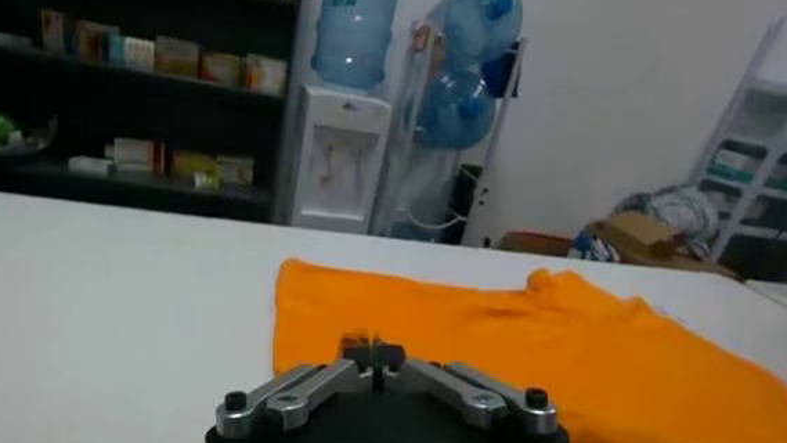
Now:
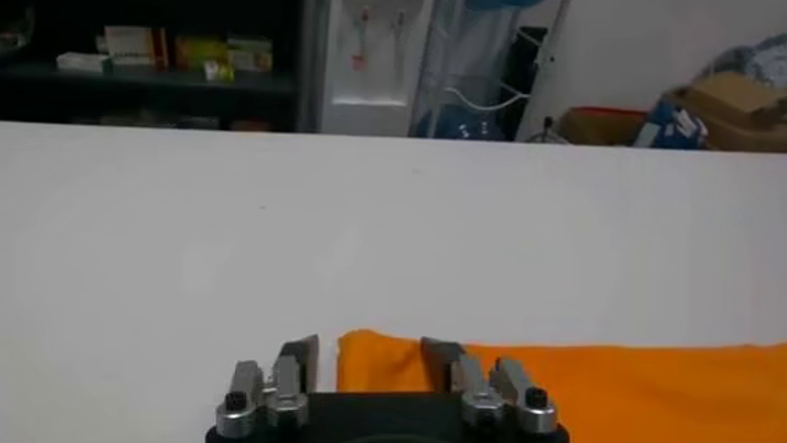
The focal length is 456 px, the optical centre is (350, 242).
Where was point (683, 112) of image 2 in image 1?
[599, 241]
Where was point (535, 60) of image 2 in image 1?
[473, 191]
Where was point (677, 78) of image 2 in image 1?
[594, 214]
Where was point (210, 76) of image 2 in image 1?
[199, 184]
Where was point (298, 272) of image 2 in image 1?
[245, 296]
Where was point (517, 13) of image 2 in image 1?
[459, 153]
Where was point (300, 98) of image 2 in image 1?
[274, 208]
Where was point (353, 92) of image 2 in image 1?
[319, 206]
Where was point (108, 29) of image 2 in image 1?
[117, 140]
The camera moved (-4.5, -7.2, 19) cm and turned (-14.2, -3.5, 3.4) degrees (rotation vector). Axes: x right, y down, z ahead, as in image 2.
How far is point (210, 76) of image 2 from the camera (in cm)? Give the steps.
Same point in image 1: (199, 184)
Lens distortion: small
Without the rotation = (199, 184) rotated by (14.2, 3.5, -3.4) degrees = (214, 74)
Parallax in x = 214 − 210 = 4 px, too small to triangulate
Estimated depth ≈ 140.1 cm
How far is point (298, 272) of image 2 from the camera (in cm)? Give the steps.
Same point in image 1: (245, 296)
Lens distortion: small
Without the rotation = (245, 296) rotated by (14.2, 3.5, -3.4) degrees = (274, 188)
Parallax in y = 188 − 272 = -84 px
Pixels from centre = 188 − 242 = -54 px
Depth = (focal length × move down − pixels from centre × move ahead) ÷ parallax = (456 × (-7.2) − (-54) × 19) ÷ (-84) = (-3283.2 − (-1026)) ÷ (-84) = -2257.2 ÷ (-84) = 26.9 cm
